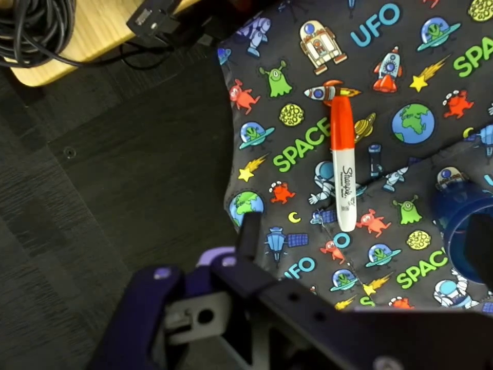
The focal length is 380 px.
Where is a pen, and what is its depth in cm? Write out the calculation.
Location: (343, 165)
Endpoints: (341, 95), (345, 231)
Size in the image = √((345 − 341)² + (231 − 95)²) = 136 px
Actual size ≈ 13.8 cm
Depth = focal length × actual size ÷ size in the image = 380 × 13.8 ÷ 136 = 38.6 cm
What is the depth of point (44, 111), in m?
1.204
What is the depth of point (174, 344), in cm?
10.6
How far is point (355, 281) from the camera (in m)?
0.427
